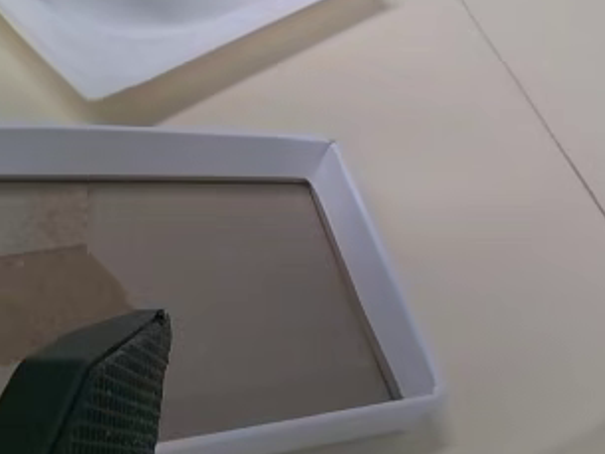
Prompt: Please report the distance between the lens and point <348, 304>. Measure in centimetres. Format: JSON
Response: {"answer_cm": 24.2}

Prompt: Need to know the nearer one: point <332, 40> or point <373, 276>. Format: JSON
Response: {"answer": "point <373, 276>"}

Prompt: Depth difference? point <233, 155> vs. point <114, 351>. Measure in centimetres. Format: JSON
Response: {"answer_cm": 17.2}

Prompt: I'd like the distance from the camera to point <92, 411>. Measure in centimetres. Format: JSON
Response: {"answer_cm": 7.3}

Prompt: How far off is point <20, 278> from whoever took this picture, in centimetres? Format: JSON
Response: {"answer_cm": 20.4}

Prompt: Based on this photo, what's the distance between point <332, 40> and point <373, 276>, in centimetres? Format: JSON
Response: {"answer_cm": 12.6}

